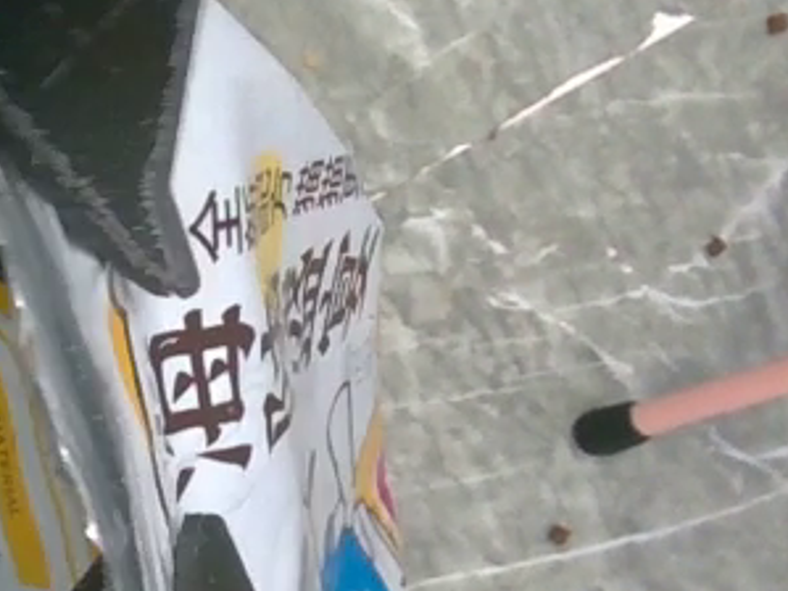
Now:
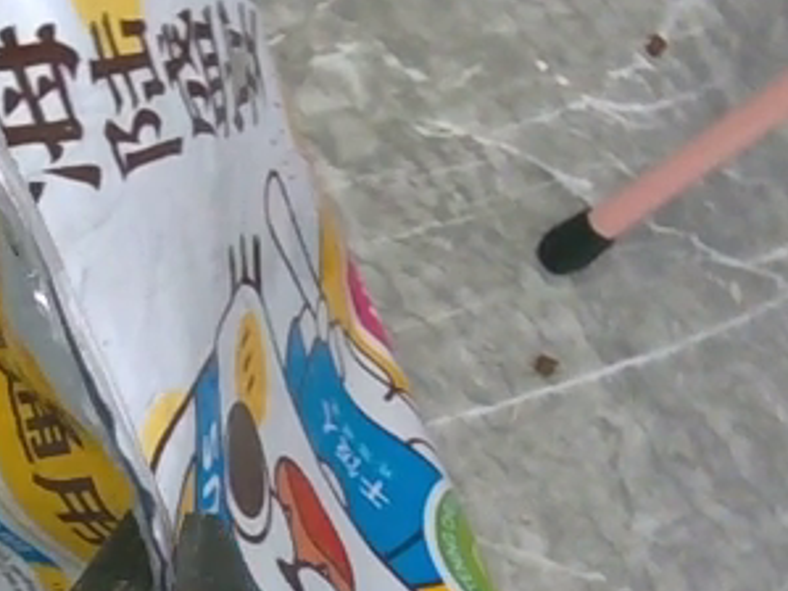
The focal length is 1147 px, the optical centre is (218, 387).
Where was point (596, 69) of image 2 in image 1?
[659, 263]
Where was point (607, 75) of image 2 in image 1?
[667, 269]
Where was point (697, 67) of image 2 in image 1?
[746, 270]
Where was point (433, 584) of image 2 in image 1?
out of view
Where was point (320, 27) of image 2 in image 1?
[419, 190]
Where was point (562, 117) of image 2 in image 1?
[620, 303]
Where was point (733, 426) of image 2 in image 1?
out of view
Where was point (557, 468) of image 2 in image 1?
out of view
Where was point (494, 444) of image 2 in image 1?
out of view
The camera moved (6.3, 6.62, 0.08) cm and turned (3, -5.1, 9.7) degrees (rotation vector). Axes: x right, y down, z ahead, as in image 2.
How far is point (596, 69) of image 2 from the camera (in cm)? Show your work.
In image 1: (659, 263)
Lens distortion: small
With the camera's turn undone = (659, 263) rotated by (-3, 5.1, -9.7) degrees = (754, 236)
Disparity in y = 236 - 69 = 167 px
Pixels from centre = 236 - 387 = -151 px
Depth = (focal length * move down - pixels from centre * move ahead) / disparity = (1147 * 6.62 - (-151) * 0.08) / 167 = (7593.14 - (-12.08)) / 167 = 7605.22 / 167 = 45.5 cm
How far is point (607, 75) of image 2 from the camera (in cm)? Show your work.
In image 1: (667, 269)
Lens distortion: small
With the camera's turn undone = (667, 269) rotated by (-3, 5.1, -9.7) degrees = (763, 241)
Disparity in y = 241 - 75 = 166 px
Pixels from centre = 241 - 387 = -146 px
Depth = (focal length * move down - pixels from centre * move ahead) / disparity = (1147 * 6.62 - (-146) * 0.08) / 166 = (7593.14 - (-11.68)) / 166 = 7604.82 / 166 = 45.8 cm
